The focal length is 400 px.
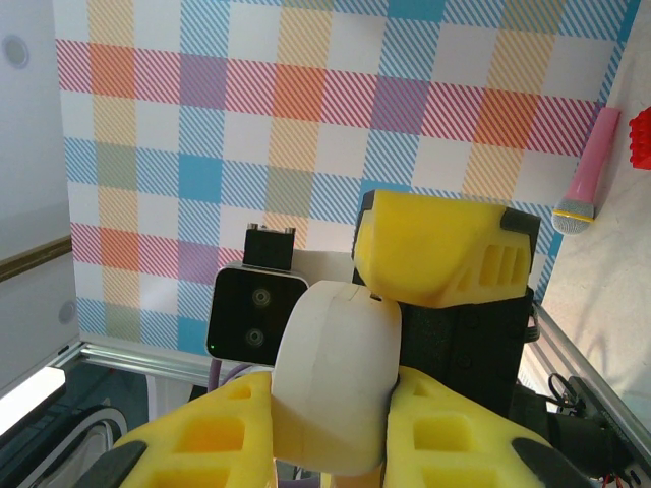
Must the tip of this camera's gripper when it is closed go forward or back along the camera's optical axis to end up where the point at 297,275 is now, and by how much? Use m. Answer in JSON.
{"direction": "forward", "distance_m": 0.082}

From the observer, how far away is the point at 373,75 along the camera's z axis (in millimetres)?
664

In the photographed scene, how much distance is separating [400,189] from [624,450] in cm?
46.7

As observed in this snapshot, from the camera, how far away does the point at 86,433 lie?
2.731m

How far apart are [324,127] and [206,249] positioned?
33.6 centimetres

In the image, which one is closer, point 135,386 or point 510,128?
point 510,128

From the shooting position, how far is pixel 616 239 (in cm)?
50.1

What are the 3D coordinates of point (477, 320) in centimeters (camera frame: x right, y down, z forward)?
(6.1, 2.9, 15.5)

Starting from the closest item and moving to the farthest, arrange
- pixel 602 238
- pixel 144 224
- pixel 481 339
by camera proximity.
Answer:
pixel 481 339, pixel 602 238, pixel 144 224

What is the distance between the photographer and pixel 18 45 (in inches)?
52.09

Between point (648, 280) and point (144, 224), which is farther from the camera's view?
point (144, 224)

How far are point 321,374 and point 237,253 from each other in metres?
0.738

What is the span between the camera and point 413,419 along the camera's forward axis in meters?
0.069

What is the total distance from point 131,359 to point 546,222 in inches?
34.94

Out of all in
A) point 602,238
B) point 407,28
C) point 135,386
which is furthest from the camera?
point 135,386

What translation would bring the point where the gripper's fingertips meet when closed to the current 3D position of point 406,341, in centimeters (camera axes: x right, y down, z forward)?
(3.2, 0.2, 6.3)

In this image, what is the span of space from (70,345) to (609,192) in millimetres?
1065

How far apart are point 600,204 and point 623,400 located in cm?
25.6

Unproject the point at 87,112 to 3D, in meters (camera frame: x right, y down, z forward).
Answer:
(-0.443, -0.253, 0.754)

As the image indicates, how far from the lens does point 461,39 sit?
24.80 inches

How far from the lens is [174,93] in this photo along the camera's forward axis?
721 mm

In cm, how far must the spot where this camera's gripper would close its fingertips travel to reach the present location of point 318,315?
2.1

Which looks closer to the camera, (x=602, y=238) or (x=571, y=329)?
(x=602, y=238)

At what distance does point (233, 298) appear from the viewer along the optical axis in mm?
170

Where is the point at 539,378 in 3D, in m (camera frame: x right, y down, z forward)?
(0.351, 0.214, 0.636)

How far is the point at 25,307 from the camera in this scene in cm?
179.3

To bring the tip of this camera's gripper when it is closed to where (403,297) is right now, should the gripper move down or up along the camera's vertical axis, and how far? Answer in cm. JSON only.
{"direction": "up", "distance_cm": 2.3}
